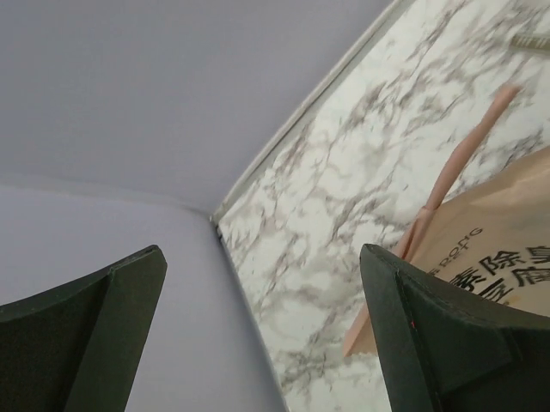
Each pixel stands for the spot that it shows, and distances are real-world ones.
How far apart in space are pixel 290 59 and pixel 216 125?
0.172 metres

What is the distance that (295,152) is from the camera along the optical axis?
63.3 cm

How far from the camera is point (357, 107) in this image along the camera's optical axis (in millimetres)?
556

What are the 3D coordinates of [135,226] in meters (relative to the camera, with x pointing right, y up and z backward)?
(-0.266, -0.029, -0.625)

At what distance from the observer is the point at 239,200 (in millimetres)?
719

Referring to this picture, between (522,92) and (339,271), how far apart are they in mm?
330

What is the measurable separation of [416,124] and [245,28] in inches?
11.34

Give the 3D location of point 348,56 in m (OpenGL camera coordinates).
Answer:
(0.123, 0.271, -0.588)

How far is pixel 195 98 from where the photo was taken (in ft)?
1.817

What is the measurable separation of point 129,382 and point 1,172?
557mm

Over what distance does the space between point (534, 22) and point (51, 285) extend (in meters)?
0.703

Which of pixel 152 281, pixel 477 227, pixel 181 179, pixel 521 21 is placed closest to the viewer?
pixel 152 281

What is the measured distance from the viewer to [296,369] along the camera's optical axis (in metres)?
0.541

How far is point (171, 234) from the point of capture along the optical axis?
0.670 metres

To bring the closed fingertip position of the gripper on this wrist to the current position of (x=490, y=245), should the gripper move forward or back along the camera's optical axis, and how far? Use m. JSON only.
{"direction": "forward", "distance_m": 0.055}

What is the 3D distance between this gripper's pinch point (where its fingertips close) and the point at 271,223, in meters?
0.491

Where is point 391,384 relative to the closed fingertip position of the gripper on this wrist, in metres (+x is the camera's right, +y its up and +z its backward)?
(0.046, -0.041, 0.036)

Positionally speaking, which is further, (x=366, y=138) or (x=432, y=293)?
(x=366, y=138)

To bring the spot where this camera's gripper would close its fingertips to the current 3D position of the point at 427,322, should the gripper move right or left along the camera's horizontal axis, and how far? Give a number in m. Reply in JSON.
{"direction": "right", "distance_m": 0.045}

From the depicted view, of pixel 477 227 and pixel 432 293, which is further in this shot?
pixel 477 227

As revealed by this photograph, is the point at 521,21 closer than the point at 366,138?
Yes

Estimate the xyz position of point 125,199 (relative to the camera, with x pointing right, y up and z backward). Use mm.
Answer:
(-294, 21, -649)

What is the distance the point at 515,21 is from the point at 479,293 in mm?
379

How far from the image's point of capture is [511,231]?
0.190 m

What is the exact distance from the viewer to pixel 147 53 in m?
0.471

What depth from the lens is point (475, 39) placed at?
1.457ft

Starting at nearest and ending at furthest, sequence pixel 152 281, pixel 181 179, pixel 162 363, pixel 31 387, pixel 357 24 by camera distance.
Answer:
1. pixel 31 387
2. pixel 152 281
3. pixel 162 363
4. pixel 357 24
5. pixel 181 179
